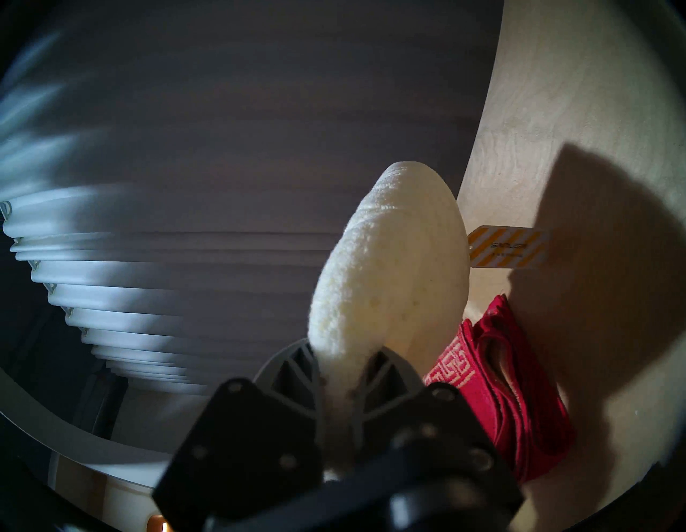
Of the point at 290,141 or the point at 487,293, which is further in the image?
the point at 290,141

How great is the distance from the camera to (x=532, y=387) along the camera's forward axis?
207 mm

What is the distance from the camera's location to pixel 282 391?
85 millimetres

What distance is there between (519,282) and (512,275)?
1.3cm

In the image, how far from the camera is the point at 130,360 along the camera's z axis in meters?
1.80

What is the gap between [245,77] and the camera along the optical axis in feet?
2.29

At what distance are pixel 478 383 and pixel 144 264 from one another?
4.655ft

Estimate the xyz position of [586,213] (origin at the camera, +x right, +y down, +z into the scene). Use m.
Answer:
(0.196, -0.041, 0.175)

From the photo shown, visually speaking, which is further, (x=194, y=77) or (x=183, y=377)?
(x=183, y=377)

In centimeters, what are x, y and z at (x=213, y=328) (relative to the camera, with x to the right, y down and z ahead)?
(-74.1, 37.7, 148.7)

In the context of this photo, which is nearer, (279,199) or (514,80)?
(514,80)

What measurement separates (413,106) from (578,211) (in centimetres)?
74.9

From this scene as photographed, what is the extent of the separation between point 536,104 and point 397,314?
0.871 feet

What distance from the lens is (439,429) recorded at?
6.2 centimetres

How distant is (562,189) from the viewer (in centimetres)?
19.9

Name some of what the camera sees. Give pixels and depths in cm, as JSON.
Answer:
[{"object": "small striped paper tag", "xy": [509, 247], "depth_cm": 22.2}]

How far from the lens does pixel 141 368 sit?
1.89 metres

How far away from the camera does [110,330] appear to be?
5.081 ft
